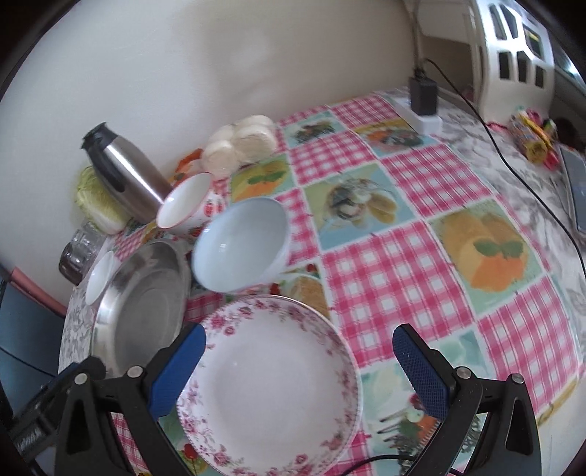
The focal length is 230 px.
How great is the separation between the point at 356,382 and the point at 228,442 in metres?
0.139

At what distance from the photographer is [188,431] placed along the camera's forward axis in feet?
0.490

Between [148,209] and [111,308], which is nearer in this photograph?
[111,308]

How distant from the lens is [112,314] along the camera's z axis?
0.844 ft

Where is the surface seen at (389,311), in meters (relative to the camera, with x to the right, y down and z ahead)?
(0.083, 0.048, 0.186)

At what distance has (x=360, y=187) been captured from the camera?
0.275 m

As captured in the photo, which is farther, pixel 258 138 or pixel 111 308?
pixel 258 138

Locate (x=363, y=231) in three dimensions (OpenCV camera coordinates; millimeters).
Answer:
(73, -29, 239)

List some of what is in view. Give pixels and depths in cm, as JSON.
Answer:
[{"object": "floral-rimmed plate", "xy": [271, 381], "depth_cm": 18.1}]

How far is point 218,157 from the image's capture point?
1.180 feet

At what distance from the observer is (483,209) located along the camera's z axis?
0.641 ft

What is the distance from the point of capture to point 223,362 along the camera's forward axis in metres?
0.204

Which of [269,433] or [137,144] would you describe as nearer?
[269,433]

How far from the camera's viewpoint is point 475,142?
0.823 ft

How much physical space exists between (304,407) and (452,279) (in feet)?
0.580

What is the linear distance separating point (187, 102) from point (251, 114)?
6.88 inches

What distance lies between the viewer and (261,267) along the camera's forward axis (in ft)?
0.745

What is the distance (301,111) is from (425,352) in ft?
1.996
